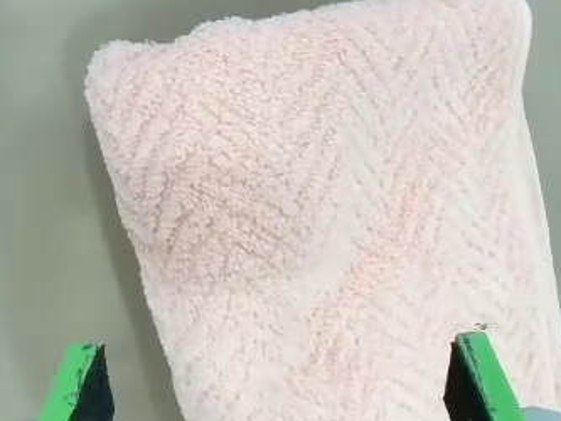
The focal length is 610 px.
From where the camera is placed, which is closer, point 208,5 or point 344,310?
point 344,310

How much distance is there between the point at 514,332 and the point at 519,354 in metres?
0.010

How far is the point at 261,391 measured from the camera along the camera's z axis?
20.7 centimetres

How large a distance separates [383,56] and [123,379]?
0.544 feet

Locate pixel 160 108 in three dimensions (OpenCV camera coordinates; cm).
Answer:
(-3.9, -3.3, 19.4)

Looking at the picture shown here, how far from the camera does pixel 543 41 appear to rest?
343 millimetres

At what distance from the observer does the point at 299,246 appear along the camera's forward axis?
0.205m

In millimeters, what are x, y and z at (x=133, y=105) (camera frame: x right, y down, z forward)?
(-47, -34, 192)

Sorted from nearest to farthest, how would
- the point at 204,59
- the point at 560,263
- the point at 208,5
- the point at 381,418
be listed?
the point at 204,59, the point at 381,418, the point at 208,5, the point at 560,263

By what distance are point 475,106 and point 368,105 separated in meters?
0.047

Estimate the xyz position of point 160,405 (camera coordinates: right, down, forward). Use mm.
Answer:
(-51, 84, 251)

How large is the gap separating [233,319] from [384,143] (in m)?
0.081

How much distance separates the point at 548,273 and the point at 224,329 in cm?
13.7

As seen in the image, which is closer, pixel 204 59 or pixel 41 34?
pixel 204 59

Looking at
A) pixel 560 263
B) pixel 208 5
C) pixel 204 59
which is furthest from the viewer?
pixel 560 263

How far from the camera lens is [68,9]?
0.227 metres

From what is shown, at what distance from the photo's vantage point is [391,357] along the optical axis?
217 mm

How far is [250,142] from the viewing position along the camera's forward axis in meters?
0.202

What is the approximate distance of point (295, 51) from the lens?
0.205m

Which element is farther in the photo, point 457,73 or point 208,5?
point 208,5

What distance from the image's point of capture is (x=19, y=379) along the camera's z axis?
225 mm

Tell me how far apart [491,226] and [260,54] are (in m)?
0.110

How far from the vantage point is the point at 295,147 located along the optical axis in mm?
206
